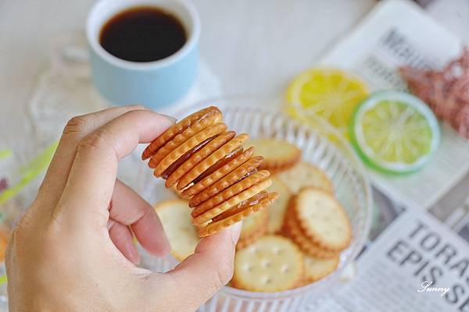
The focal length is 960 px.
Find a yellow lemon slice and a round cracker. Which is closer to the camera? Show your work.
Yellow lemon slice: at (326, 96), depth ≈ 74.3 cm
Round cracker: at (231, 202), depth ≈ 50.4 cm
Comparison: 50.4 < 74.3
Answer: round cracker
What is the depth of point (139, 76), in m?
0.664
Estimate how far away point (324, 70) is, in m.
0.754
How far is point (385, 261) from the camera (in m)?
0.685
